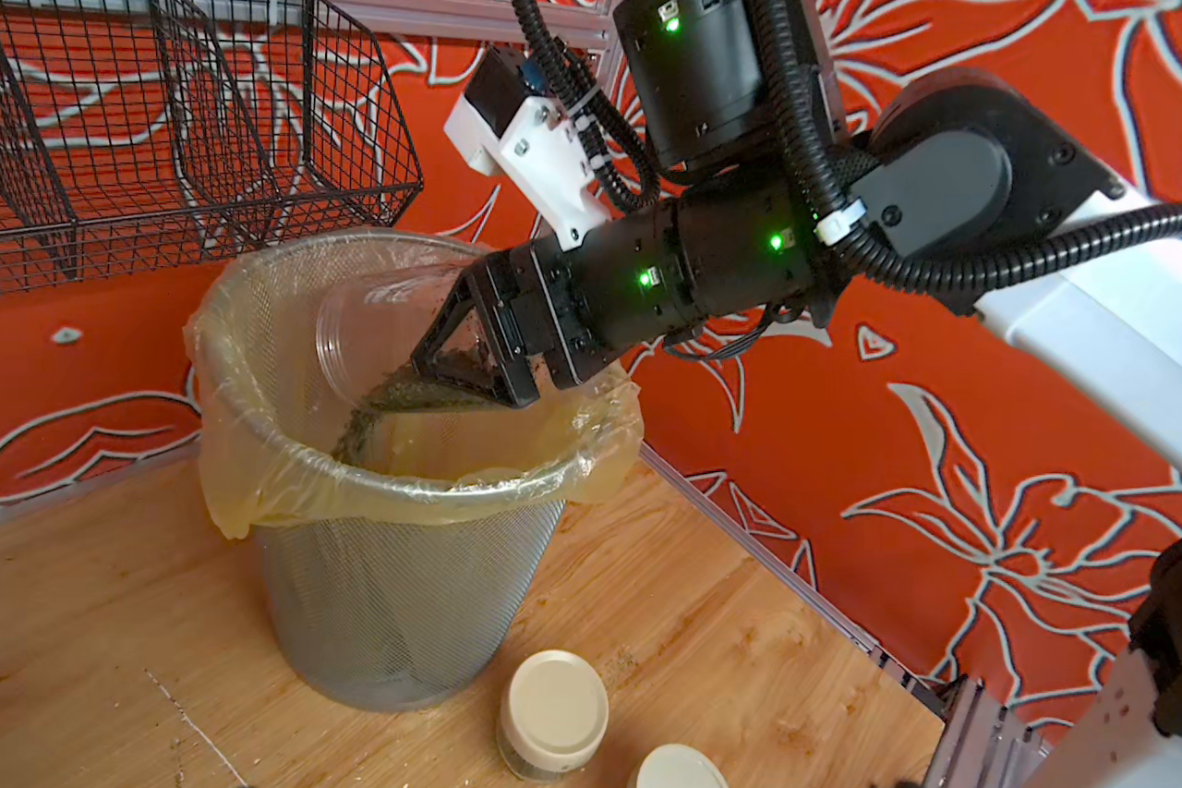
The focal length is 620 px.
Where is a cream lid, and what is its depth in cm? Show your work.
Position in the image: (555, 699)
Edges: (507, 686), (604, 734)
Size in pixels = √((604 − 507)² + (734 − 686)²) = 108 px
Real size ≈ 8.1 cm
Distance from the camera = focal length × real size ÷ size in pixels = 620 × 8.1 ÷ 108 = 46.5 cm
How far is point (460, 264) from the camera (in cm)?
49.5
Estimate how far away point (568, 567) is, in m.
0.675
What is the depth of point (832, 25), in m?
0.595
